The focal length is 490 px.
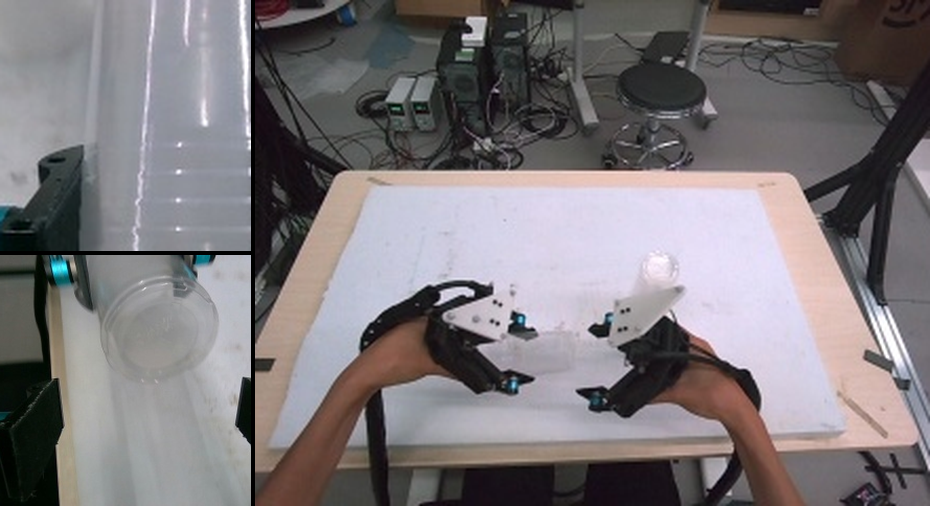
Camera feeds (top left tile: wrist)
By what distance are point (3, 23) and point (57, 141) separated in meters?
0.064

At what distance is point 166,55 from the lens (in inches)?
3.45

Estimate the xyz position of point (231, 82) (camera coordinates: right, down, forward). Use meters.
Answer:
(0.018, -0.007, 0.083)

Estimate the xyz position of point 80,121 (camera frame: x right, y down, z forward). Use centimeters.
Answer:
(-2.2, -0.2, 25.9)

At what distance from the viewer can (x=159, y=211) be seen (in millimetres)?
75

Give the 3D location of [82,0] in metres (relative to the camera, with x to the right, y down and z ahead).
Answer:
(-0.022, -0.066, 0.275)

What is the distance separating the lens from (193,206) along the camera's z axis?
0.074m

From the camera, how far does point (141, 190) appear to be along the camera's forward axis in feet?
0.255

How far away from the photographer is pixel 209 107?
0.081m

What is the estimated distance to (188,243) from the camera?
0.072 m

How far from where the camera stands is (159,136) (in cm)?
8.1

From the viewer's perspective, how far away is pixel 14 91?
0.277 metres

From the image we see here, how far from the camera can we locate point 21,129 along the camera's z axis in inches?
10.39
